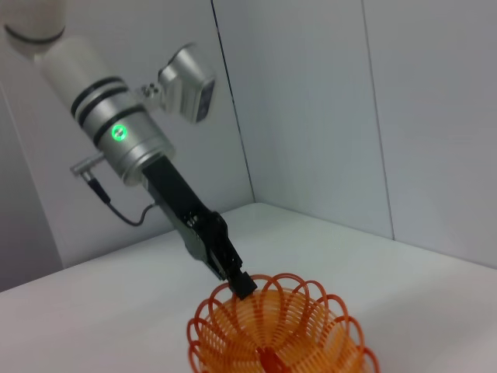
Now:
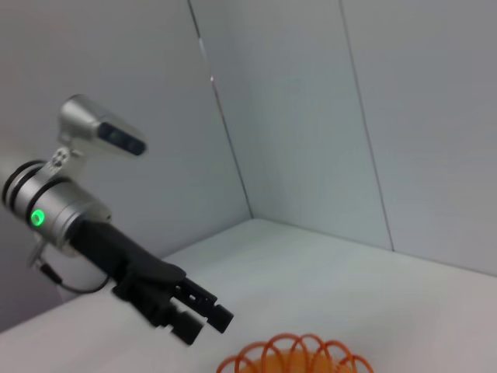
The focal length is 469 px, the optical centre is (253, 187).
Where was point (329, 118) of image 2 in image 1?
[342, 105]
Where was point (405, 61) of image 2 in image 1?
[424, 52]
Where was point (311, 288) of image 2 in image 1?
[311, 269]
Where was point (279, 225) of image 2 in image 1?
[281, 210]
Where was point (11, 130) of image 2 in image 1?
[27, 92]
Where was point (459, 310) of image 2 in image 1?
[455, 297]
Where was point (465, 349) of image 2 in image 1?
[459, 331]
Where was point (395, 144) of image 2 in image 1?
[406, 134]
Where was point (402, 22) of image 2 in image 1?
[425, 13]
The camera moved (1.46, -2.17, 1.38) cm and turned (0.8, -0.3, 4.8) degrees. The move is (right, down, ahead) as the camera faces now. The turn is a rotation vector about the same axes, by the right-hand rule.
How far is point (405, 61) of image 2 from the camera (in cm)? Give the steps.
Same point in image 1: (424, 52)
Lens distortion: small
With the camera's turn undone = (424, 52) rotated by (-0.8, 0.3, -4.8) degrees = (414, 45)
Parallax in y = 45 - 61 = -16 px
Pixels from centre = 45 - 187 = -142 px
Depth = (focal length * move down - pixels from centre * move ahead) / parallax = (469 * (-2.17) - (-142) * 1.38) / (-16) = (-1017.73 - (-195.96)) / (-16) = -821.77 / (-16) = 51.4 cm
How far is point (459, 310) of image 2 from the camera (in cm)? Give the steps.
Same point in image 1: (455, 297)
Lens distortion: small
With the camera's turn undone = (455, 297) rotated by (-0.8, 0.3, -4.8) degrees = (467, 287)
Parallax in y = 287 - 310 = -23 px
Pixels from centre = 287 - 187 = 100 px
Depth = (focal length * move down - pixels from centre * move ahead) / parallax = (469 * (-2.17) - 100 * 1.38) / (-23) = (-1017.73 - 138) / (-23) = -1155.73 / (-23) = 50.2 cm
